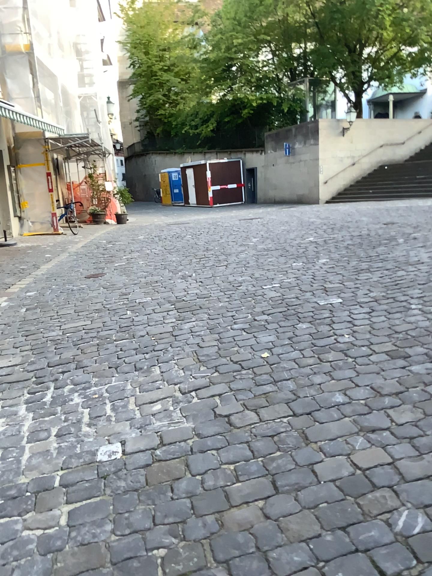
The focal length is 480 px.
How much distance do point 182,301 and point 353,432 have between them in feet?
9.26

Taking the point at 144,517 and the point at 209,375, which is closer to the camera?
the point at 144,517

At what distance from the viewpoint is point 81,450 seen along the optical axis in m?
2.42

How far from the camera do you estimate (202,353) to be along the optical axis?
11.3ft

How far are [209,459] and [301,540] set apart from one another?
0.62 meters

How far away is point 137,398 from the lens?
2891 millimetres

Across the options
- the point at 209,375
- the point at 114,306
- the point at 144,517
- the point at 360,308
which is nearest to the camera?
the point at 144,517

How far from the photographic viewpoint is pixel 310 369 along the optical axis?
9.75 feet

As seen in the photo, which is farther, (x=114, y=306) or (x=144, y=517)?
(x=114, y=306)

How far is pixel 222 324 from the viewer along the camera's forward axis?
4031 mm

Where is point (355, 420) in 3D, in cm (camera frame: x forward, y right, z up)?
(234, 69, -68)

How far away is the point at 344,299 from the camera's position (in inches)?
169

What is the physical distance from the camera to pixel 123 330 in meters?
4.16

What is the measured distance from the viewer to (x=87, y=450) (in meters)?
2.41

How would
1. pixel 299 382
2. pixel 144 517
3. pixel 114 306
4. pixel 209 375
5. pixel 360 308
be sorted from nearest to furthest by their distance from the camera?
pixel 144 517, pixel 299 382, pixel 209 375, pixel 360 308, pixel 114 306

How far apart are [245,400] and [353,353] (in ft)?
2.86

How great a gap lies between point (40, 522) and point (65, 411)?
3.18ft

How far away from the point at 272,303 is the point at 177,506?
270 centimetres

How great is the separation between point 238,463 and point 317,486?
370 millimetres

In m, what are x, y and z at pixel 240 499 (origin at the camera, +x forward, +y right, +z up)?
(1.91, 0.10, -0.87)

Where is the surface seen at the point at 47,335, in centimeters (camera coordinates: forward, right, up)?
(428, -150, -48)

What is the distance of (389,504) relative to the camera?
1775mm
